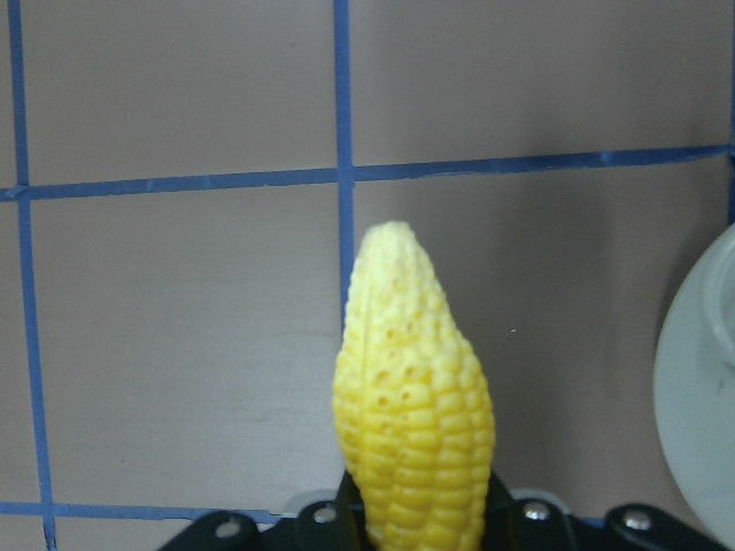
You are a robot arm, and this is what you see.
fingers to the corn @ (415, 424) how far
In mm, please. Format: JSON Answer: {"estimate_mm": 41}
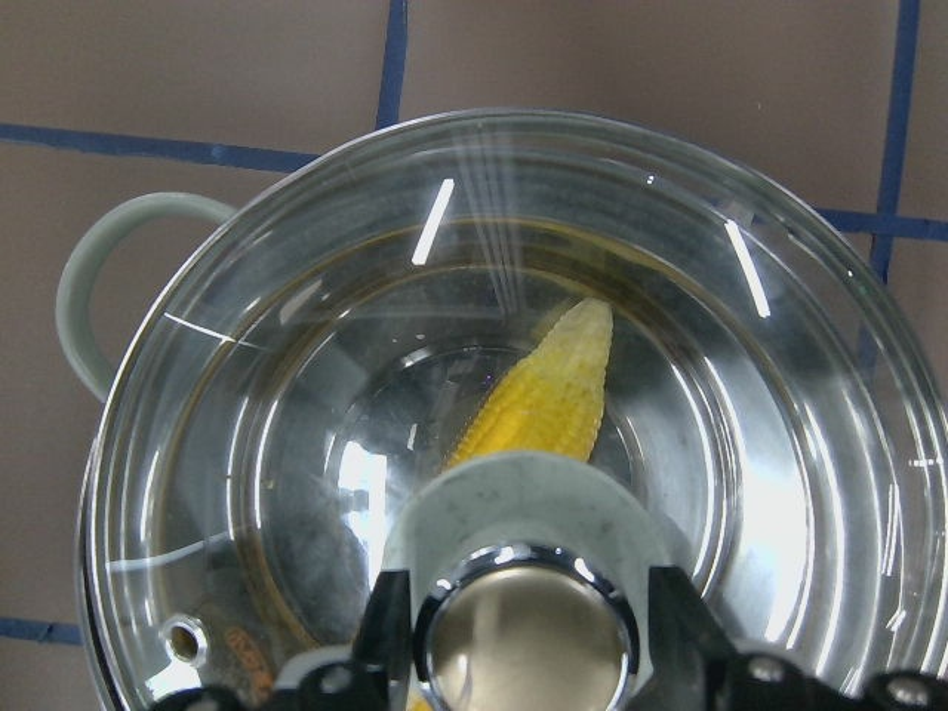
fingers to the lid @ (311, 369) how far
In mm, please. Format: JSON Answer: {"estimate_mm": 133}
